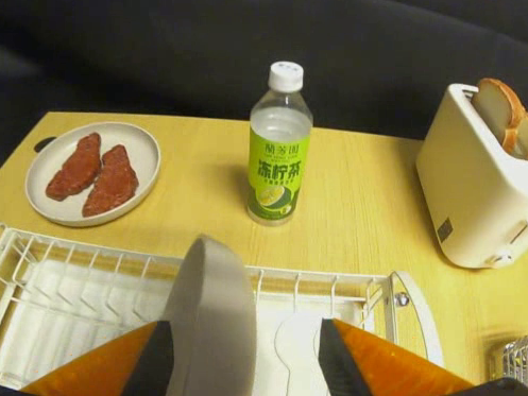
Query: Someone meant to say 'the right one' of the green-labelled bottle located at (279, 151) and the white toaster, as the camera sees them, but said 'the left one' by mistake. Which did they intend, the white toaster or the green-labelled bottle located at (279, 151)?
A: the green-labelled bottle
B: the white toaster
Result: B
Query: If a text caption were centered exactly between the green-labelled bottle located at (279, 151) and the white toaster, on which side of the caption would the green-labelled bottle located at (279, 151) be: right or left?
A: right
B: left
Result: B
